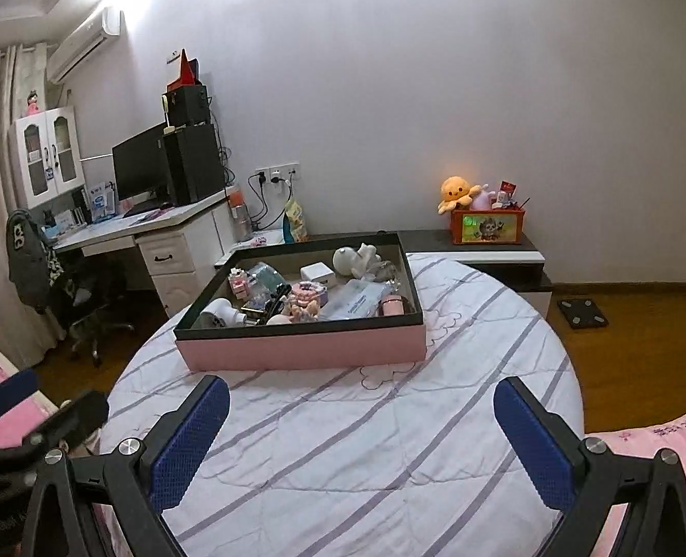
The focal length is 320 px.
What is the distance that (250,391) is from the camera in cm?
30.6

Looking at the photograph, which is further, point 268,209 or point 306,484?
point 268,209

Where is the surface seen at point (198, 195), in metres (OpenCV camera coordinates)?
(-0.692, -0.402, 1.376)

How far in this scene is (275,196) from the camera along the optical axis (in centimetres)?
160.0

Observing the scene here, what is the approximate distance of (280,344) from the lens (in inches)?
12.52

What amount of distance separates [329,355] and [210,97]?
1666 millimetres

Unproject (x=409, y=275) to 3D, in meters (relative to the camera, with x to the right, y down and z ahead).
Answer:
(0.079, -0.004, 0.371)

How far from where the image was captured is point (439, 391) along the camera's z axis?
273mm

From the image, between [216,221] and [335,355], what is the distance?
1322 millimetres

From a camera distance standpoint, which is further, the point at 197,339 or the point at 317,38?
the point at 317,38

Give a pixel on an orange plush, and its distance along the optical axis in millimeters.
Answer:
(455, 190), 1267 millimeters

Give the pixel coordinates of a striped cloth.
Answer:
[365, 450]

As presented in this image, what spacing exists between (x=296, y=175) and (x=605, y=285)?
6.195 feet

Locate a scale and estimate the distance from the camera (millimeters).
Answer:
(582, 312), 1324 millimeters

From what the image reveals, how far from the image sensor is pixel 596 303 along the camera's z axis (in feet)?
4.543

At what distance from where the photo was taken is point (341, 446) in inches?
9.28

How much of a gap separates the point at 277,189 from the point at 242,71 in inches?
26.78

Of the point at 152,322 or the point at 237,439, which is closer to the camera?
the point at 237,439

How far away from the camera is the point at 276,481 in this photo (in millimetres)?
209

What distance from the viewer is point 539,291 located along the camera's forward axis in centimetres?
115.3
